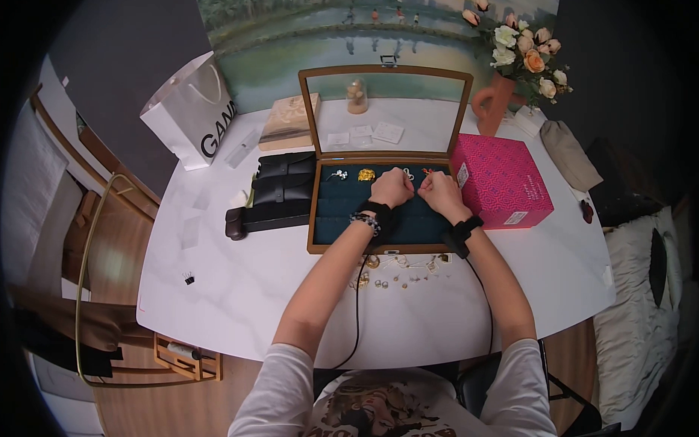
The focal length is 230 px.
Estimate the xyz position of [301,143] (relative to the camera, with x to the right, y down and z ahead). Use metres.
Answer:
(-0.142, -0.220, 0.644)

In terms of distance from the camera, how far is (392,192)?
0.420 m

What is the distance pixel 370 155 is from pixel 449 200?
0.252 metres

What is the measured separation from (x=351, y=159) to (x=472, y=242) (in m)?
0.362

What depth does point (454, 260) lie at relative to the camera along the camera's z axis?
472 millimetres

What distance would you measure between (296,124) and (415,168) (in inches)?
15.18

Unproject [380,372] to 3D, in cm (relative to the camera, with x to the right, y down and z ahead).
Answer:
(7.5, 37.6, 47.1)

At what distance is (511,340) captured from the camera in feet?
0.916

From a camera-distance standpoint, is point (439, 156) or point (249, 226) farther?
point (439, 156)

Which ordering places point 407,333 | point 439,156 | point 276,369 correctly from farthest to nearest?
point 439,156 → point 407,333 → point 276,369

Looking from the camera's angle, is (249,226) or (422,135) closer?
(249,226)

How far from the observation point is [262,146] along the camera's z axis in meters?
0.666

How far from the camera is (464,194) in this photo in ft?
1.578

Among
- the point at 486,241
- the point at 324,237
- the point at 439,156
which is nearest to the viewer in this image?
the point at 486,241

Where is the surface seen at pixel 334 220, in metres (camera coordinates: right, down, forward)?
(-0.034, 0.005, 0.521)

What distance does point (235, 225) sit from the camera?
51.2 cm

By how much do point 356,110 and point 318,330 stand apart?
0.671 m

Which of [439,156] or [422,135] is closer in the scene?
[439,156]

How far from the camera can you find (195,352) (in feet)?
2.694

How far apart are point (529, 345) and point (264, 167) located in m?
0.734

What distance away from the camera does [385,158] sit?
0.579 metres

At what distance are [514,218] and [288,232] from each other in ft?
1.769

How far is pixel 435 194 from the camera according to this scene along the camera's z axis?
0.445m
